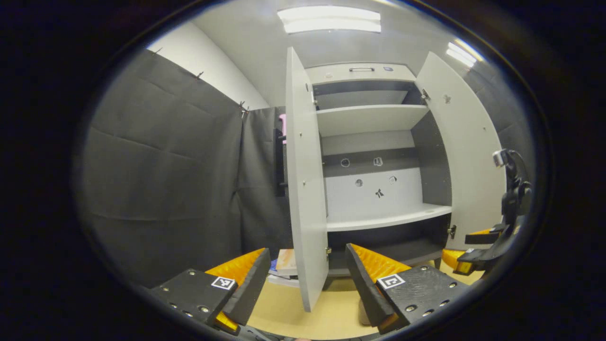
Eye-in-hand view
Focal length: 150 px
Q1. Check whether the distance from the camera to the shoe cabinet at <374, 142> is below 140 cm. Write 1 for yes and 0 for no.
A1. 1

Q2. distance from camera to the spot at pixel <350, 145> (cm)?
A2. Approx. 77.9 cm.

